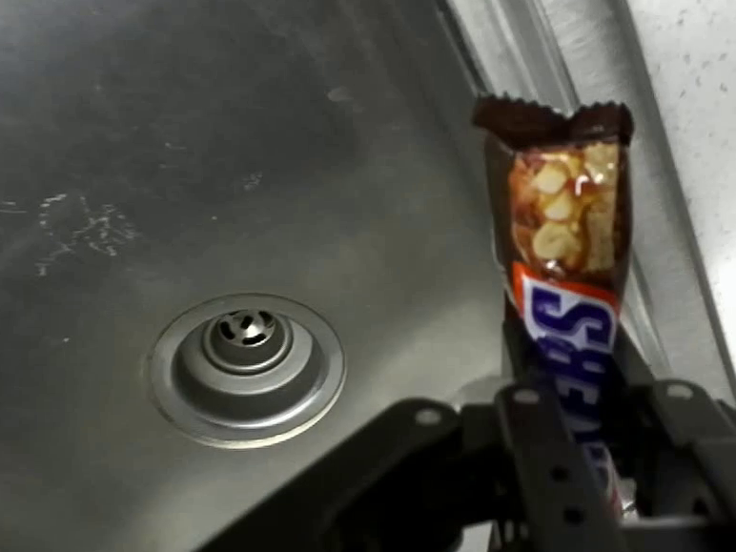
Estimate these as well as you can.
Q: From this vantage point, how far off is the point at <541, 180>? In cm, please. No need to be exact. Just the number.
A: 13
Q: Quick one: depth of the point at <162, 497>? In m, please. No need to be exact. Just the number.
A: 0.46
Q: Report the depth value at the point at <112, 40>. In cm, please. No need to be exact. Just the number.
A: 31
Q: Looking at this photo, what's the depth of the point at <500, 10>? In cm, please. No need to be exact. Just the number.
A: 21
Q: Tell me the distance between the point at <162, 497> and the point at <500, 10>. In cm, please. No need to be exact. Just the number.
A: 38
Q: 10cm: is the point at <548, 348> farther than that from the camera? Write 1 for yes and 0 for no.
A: 1
